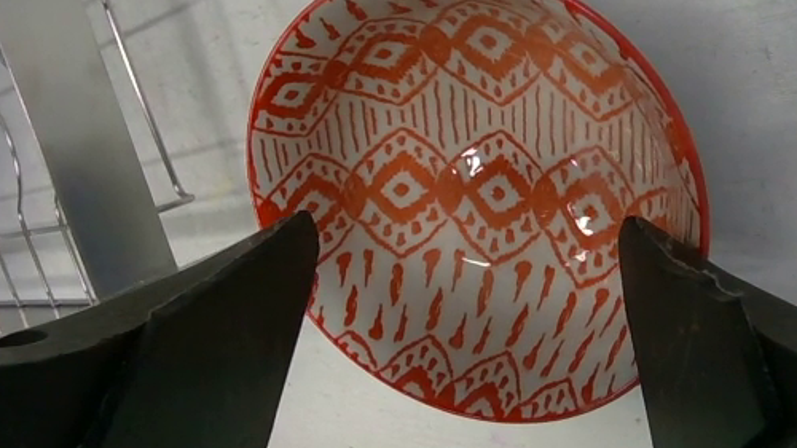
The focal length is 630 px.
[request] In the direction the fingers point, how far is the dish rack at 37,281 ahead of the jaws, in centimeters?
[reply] Around 11.9 centimeters.
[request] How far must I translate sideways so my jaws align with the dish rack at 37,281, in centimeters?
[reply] 30.5 centimeters to the left.
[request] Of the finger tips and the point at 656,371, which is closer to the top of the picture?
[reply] The finger tips.
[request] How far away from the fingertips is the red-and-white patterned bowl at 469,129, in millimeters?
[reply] Around 48 millimeters.
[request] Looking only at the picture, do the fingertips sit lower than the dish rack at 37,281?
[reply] No.
